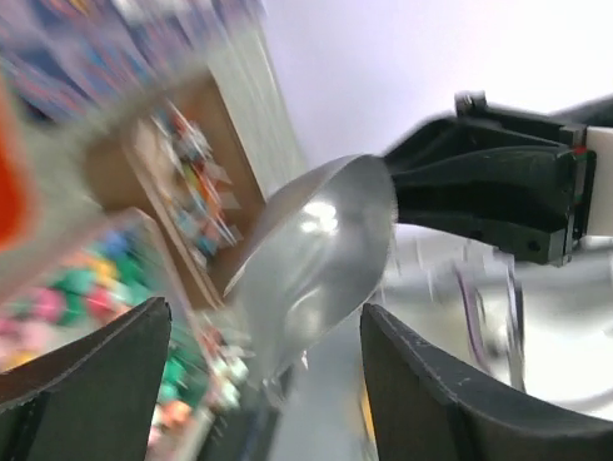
By my estimate, point x=394, y=135 is 0.966 meters from the camera.
The depth of point x=537, y=142 is 0.265 meters.
The extra depth of point x=50, y=99 over point x=502, y=109 is 0.048 meters.
Measured from the camera, the closer of point x=272, y=68 and point x=522, y=279 is point x=272, y=68.
Point x=552, y=320 sits 1.173 meters from the camera.
Measured in 3D, the distance from point x=537, y=142 to point x=272, y=68 is 0.688 meters.
